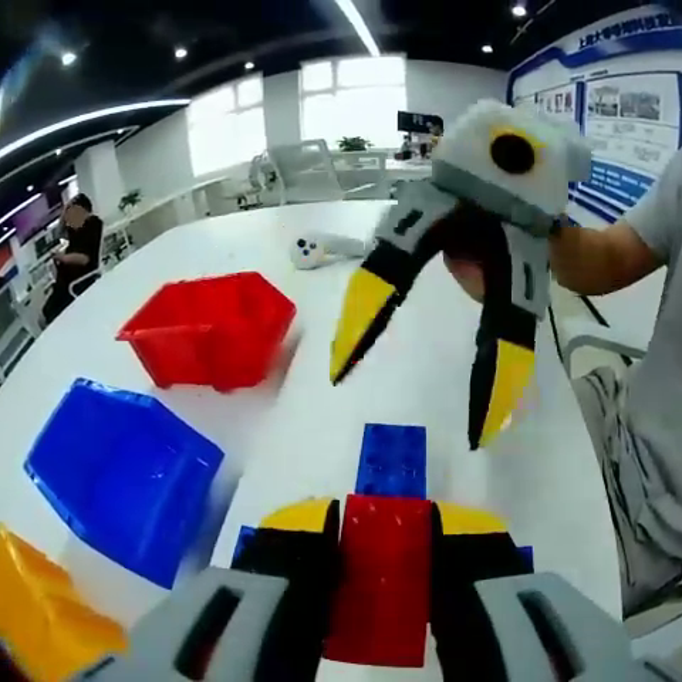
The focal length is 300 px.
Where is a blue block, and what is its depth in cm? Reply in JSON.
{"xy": [392, 458], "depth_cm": 13.6}
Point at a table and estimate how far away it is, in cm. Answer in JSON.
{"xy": [324, 263], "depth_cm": 48.7}
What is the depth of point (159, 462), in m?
0.21
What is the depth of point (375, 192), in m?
1.76
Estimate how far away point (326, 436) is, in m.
0.24
